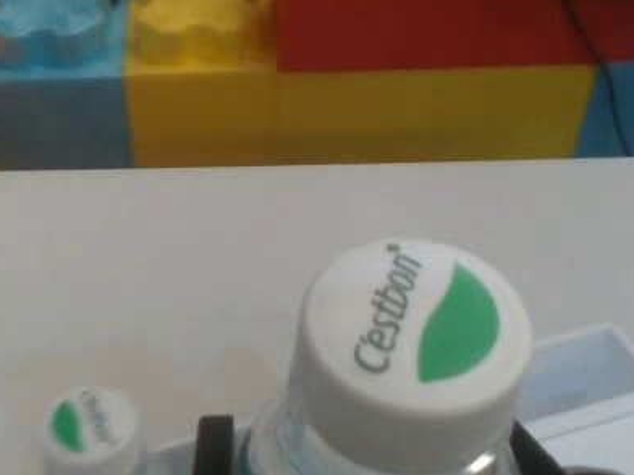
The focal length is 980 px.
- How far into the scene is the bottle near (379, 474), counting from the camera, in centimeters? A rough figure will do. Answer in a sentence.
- From the lens, the bottle near (379, 474) is about 14cm away.
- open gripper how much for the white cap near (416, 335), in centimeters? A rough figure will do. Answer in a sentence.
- In reality, the white cap near (416, 335) is 3cm wide.
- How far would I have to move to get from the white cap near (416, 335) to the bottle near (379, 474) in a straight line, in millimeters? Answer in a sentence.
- Going straight from the white cap near (416, 335) to the bottle near (379, 474) covers 22mm.
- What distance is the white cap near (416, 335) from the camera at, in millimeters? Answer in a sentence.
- The distance from the camera to the white cap near (416, 335) is 141mm.
